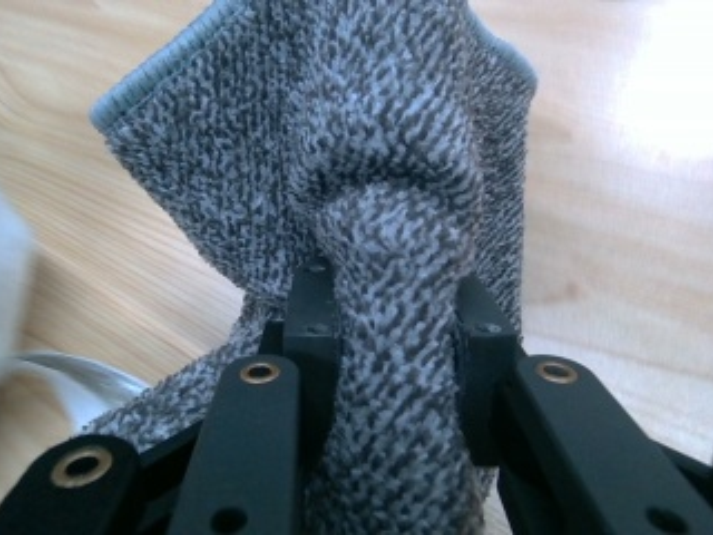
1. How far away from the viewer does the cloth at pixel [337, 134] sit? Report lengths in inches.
Somewhere near 3.3 in.
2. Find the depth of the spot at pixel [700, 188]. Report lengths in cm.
Close to 16.0 cm.
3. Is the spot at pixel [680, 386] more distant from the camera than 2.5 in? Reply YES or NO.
YES
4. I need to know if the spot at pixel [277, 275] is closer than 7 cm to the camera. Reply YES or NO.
NO
